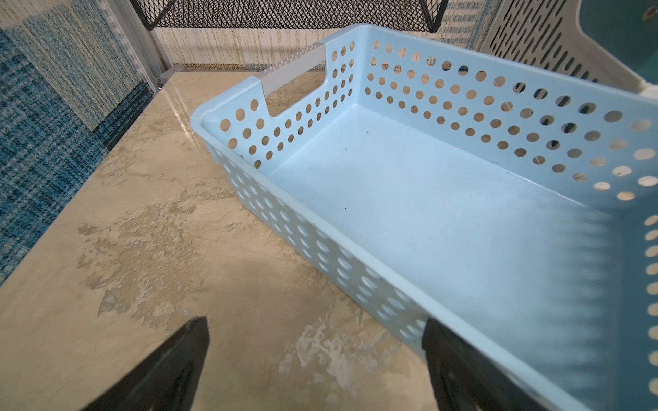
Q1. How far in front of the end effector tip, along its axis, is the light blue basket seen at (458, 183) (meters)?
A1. Roughly 0.137 meters

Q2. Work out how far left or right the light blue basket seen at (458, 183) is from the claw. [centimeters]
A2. Right: 13.1 centimeters

